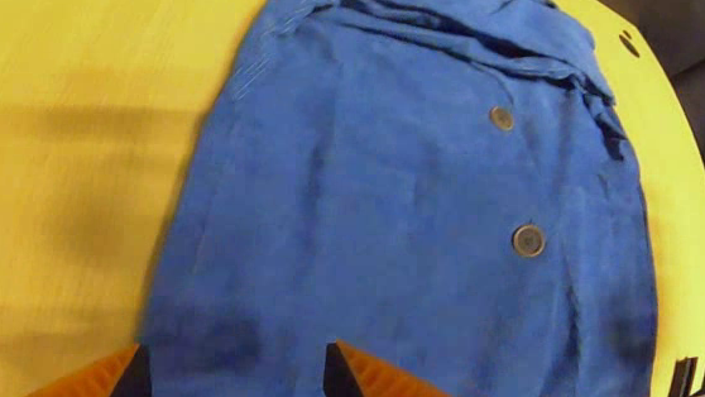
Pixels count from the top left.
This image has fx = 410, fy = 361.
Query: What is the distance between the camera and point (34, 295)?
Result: 16.2 cm
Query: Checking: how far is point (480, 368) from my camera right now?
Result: 21.7 cm
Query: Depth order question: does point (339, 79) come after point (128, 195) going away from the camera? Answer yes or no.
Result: yes
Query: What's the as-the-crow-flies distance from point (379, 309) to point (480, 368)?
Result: 8.0 cm
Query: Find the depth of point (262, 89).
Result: 24.8 cm
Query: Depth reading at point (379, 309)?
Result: 21.6 cm
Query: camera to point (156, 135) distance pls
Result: 22.0 cm
